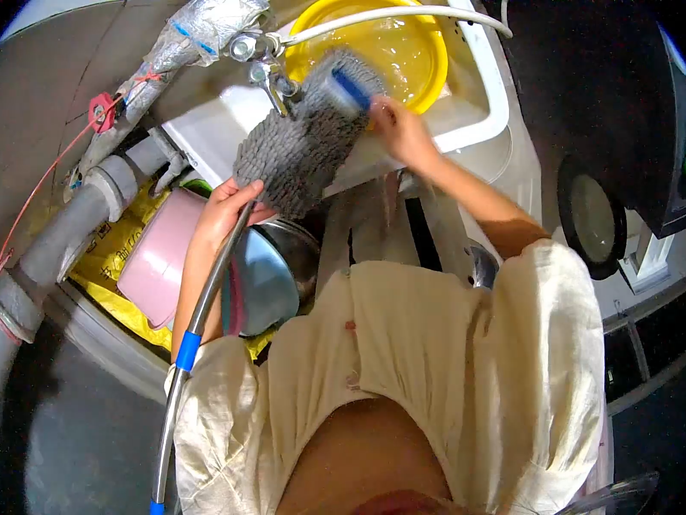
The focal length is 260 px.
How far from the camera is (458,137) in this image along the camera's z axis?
374 mm

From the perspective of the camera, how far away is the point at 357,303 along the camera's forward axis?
0.893 feet

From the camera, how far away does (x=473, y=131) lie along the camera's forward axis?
0.36 meters

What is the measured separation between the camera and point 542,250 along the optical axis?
0.682ft

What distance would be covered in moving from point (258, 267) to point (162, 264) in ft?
0.74

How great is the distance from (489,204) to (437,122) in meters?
0.29

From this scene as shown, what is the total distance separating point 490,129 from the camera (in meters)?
0.36

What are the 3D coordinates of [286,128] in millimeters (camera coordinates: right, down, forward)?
(-85, -198, 364)

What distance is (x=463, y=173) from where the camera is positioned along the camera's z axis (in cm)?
32.6

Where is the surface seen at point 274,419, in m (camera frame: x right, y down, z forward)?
(-0.063, 0.150, 0.205)

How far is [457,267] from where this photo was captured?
0.53 meters

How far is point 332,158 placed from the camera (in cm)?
40.3

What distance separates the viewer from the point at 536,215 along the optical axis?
115.7cm

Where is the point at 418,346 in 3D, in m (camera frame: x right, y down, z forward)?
(0.068, 0.079, 0.221)
